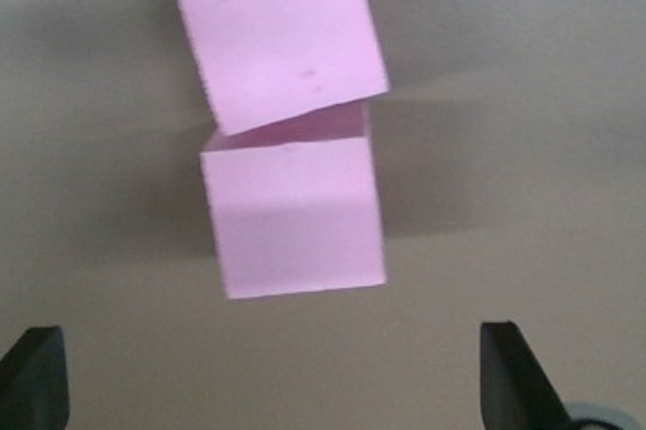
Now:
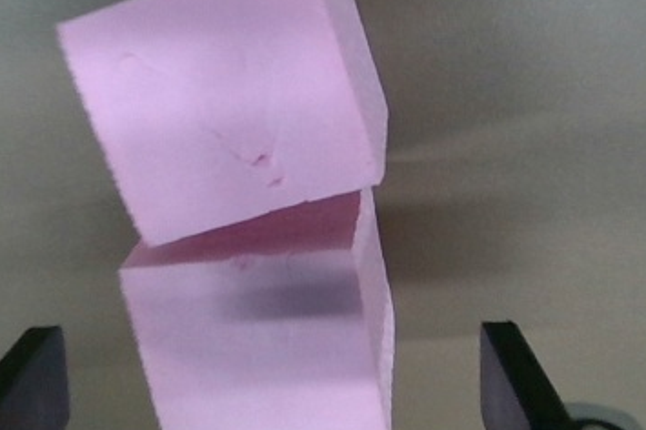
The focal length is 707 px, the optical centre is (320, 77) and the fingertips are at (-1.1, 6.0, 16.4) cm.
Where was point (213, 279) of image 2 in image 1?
[268, 158]
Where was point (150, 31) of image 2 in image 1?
out of view
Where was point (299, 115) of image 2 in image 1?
[335, 45]
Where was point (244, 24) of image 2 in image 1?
out of view
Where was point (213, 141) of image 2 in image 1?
[276, 61]
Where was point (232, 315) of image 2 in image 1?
[280, 184]
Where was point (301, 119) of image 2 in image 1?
[336, 47]
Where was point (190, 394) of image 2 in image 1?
[246, 245]
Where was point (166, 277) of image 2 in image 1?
[235, 157]
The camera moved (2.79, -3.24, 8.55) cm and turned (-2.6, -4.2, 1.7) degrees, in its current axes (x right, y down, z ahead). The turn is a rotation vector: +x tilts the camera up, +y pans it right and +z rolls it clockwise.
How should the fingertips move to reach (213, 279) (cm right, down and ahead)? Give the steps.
In image 1: (268, 158)
Lens distortion: small
With the camera's turn undone = (268, 158) rotated by (2.6, 4.2, -1.7) degrees = (322, 126)
Disparity in y = 126 − 279 = -153 px
Pixels from centre = 126 − 77 = 49 px
Depth = (focal length × move down − pixels from centre × move ahead) ÷ disparity = (707 × (-3.24) − 49 × 8.55) ÷ (-153) = (-2290.68 − 418.95) ÷ (-153) = -2709.63 ÷ (-153) = 17.7 cm
Right of the camera = (x − centre x) × depth ÷ focal length = (213 − 320) × 17.7 ÷ 707 = -2.7 cm
Down from the camera = (y − centre y) × depth ÷ focal length = (279 − 77) × 17.7 ÷ 707 = 5.1 cm
From the fingertips = (right, down, depth) − fingertips = (-2.7, 5.1, 17.7) − (-1.1, 6.0, 16.4) = (-1.6, -0.9, 1.3) cm
Would the fingertips close on that exact spot? maybe
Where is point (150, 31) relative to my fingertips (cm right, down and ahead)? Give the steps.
In image 1: out of view, so can't triangulate
Depth ≈ 16.5 cm
Right of the camera = (x − centre x) × depth ÷ focal length = (150 − 320) × 16.5 ÷ 707 = -4.0 cm
Down from the camera = (y − centre y) × depth ÷ focal length = (31 − 77) × 16.5 ÷ 707 = -1.1 cm
From the fingertips = (right, down, depth) − fingertips = (-4.0, -1.1, 16.5) − (-1.1, 6.0, 16.4) = (-2.9, -7.1, 0.1) cm
Would the fingertips close on that exact spot? no
